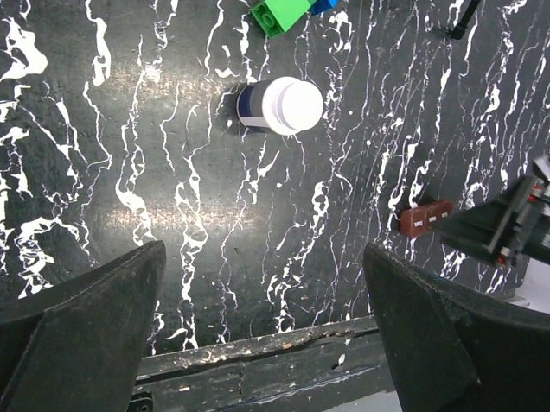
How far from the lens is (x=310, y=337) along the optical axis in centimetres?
47.6

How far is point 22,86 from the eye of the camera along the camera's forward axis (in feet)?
0.848

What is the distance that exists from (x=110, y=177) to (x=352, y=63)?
0.293 metres

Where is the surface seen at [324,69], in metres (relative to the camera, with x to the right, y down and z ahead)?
(0.056, -0.153, 0.380)

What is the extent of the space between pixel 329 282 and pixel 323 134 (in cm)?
19.9

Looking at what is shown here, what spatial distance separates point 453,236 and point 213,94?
0.342 metres

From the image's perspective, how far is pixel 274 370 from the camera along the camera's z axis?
46.0 cm

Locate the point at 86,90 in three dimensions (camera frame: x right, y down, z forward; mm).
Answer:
(-158, -97, 279)

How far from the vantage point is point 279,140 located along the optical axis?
375 mm

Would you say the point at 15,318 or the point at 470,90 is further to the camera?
the point at 470,90

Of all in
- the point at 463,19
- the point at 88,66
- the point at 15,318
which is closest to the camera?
the point at 15,318

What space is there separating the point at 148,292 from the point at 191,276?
0.246 meters

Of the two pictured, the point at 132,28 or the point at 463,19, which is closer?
the point at 132,28

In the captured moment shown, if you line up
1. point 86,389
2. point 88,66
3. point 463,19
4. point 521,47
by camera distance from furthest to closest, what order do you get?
point 521,47, point 463,19, point 88,66, point 86,389

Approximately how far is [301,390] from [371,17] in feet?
1.648

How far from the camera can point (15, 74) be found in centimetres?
25.5

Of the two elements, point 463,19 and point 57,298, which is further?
point 463,19

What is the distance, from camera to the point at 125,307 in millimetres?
107

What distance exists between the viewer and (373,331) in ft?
1.775

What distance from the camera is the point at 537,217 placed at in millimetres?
403

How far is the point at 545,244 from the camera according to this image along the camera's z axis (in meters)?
0.400

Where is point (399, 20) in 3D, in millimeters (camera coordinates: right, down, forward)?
(152, -226, 413)

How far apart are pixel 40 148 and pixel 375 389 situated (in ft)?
1.949
